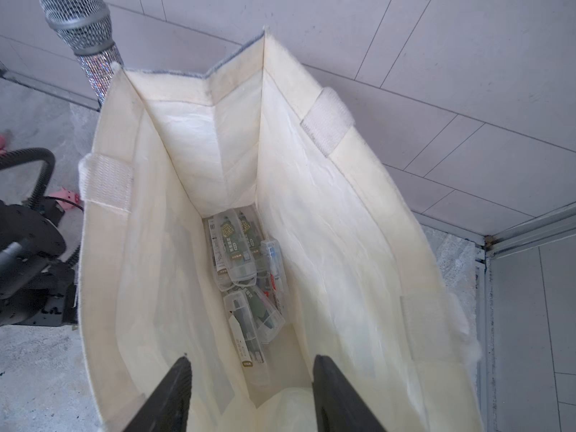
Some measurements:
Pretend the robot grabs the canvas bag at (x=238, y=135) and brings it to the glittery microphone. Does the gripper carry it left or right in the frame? left
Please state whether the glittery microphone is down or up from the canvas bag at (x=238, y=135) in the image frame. up
